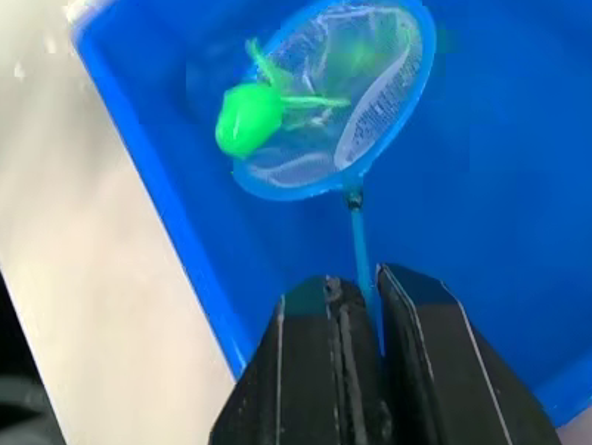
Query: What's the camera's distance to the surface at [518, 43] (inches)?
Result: Roughly 9.3 in from the viewpoint.
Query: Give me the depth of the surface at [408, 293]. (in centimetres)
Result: 7.6 cm, roughly.
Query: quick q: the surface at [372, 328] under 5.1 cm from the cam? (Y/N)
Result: N
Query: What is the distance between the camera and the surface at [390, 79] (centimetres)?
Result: Roughly 17.3 cm.
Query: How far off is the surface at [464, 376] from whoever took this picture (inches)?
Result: About 2.5 in.
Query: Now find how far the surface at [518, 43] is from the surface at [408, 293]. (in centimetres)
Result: Estimated: 19.8 cm.
